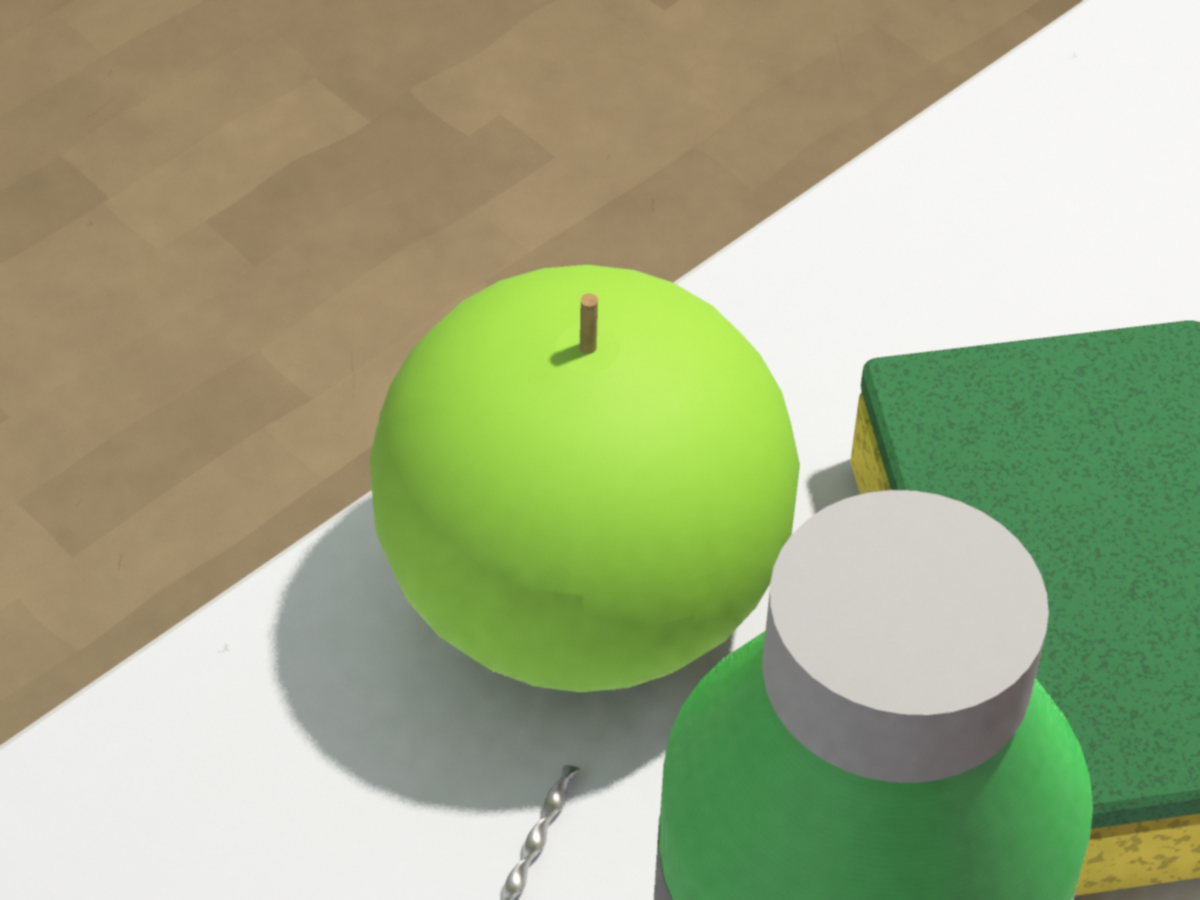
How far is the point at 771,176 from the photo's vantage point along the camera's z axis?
1.812 meters

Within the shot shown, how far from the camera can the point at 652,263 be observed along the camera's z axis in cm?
176.5

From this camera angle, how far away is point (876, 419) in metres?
0.465

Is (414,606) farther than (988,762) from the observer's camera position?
Yes

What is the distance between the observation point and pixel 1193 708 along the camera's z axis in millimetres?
430

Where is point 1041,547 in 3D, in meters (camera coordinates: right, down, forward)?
(0.066, 0.015, 0.448)

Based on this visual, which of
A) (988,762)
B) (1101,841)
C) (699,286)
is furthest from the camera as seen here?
(699,286)

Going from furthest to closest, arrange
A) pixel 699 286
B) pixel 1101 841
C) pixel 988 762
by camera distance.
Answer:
pixel 699 286, pixel 1101 841, pixel 988 762

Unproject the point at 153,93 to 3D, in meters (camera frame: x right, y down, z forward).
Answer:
(-0.275, -0.220, 1.846)

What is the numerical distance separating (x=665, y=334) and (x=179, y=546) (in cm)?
122.1

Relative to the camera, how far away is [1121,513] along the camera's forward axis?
0.452m

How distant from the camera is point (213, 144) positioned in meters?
1.819

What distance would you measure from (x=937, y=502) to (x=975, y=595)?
0.043 ft

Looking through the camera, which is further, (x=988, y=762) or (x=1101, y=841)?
(x=1101, y=841)

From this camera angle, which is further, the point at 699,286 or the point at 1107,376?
the point at 699,286

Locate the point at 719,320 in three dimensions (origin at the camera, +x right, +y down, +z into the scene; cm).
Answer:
(1.8, -1.9, 44.1)

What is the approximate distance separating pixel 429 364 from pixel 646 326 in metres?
0.032

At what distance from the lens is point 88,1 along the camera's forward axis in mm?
1897

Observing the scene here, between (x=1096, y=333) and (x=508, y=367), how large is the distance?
105mm

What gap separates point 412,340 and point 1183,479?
4.210ft

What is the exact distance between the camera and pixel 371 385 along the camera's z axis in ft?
5.580

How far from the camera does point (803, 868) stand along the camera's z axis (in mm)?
332

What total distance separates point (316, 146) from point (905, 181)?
1316mm
